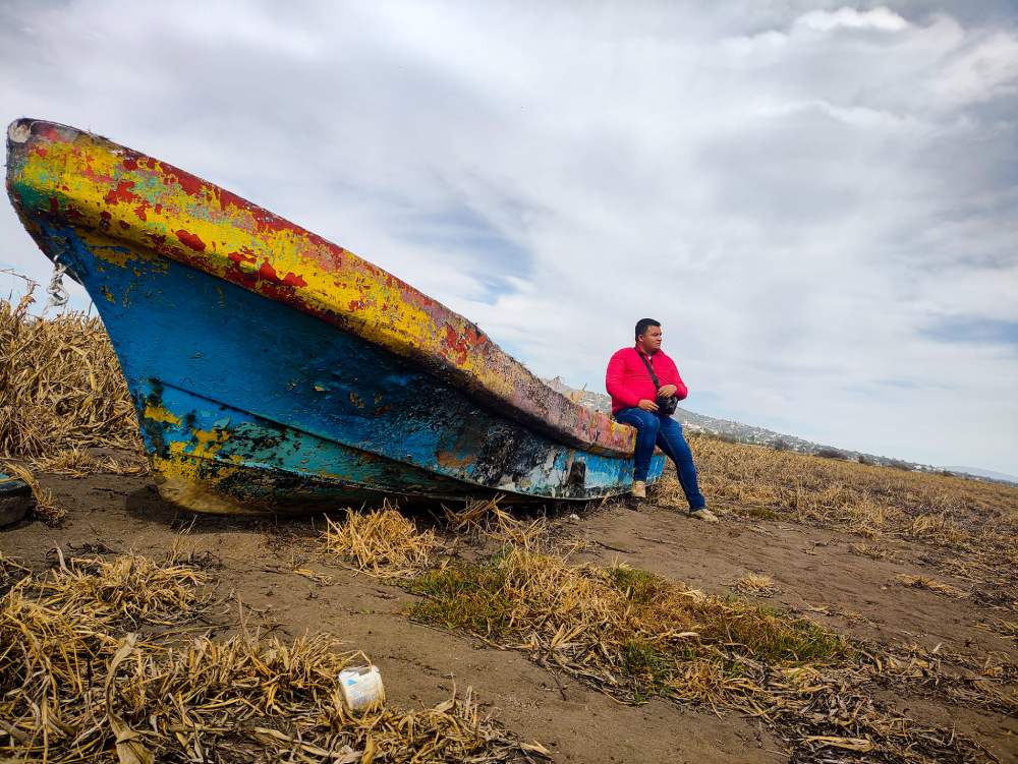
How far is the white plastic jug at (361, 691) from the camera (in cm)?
142.5
